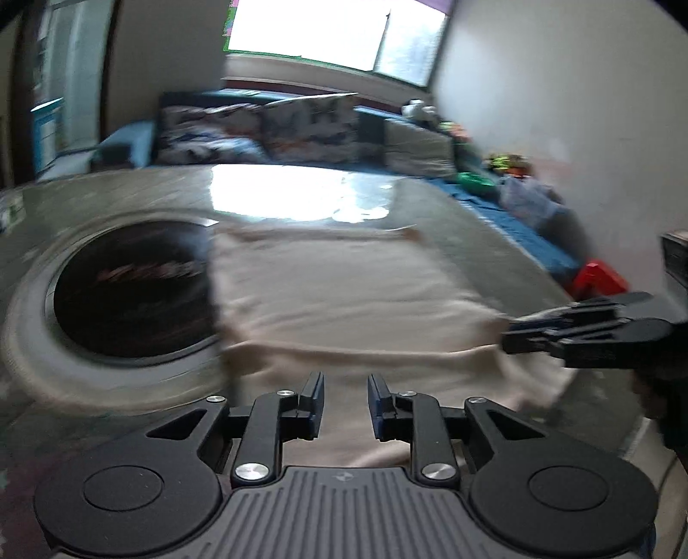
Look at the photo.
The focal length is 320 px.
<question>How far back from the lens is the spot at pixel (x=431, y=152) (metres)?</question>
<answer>roughly 2.128 m</answer>
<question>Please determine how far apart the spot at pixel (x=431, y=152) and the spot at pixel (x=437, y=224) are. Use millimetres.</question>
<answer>roughly 1954 mm</answer>
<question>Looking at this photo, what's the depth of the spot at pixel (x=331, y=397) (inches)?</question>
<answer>roughly 8.1 in</answer>
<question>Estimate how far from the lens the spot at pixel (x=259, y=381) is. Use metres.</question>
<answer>roughly 0.203 m</answer>
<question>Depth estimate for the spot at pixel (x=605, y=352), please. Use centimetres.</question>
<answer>roughly 15.6 cm</answer>
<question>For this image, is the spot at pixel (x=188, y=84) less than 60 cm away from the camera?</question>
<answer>no</answer>
